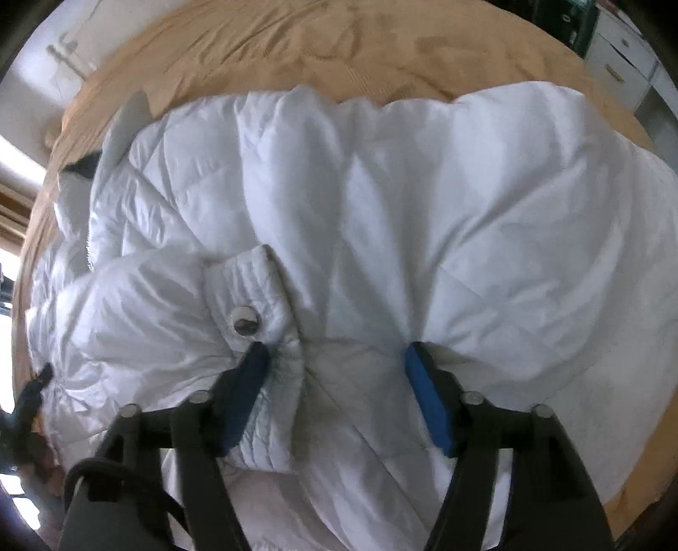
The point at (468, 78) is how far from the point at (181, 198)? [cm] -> 25.1 cm
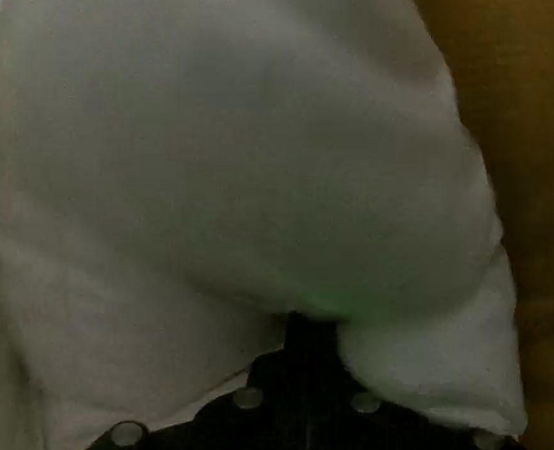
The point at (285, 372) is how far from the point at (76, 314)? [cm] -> 6.9 cm
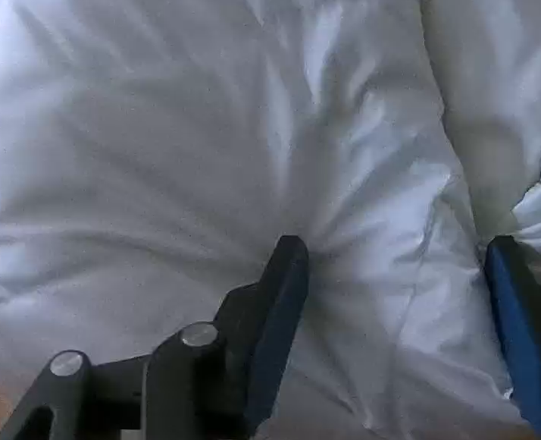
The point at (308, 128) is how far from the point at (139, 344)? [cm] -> 7.5 cm
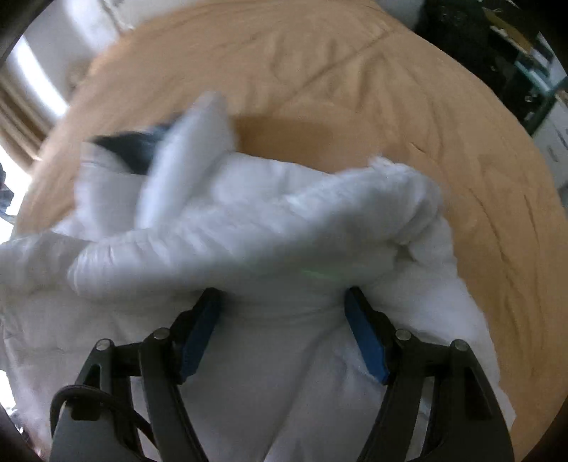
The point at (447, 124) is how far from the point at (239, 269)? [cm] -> 33.0 cm
